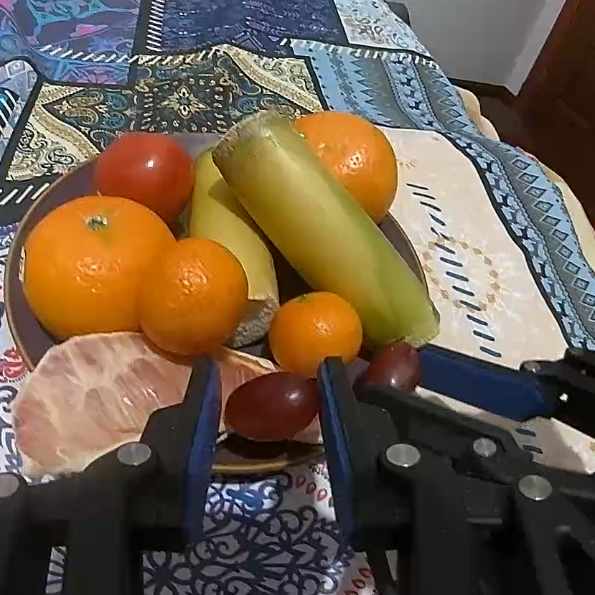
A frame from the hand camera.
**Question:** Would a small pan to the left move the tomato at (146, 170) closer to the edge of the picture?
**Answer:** No

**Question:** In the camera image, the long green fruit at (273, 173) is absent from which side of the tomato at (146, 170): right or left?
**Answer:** Left

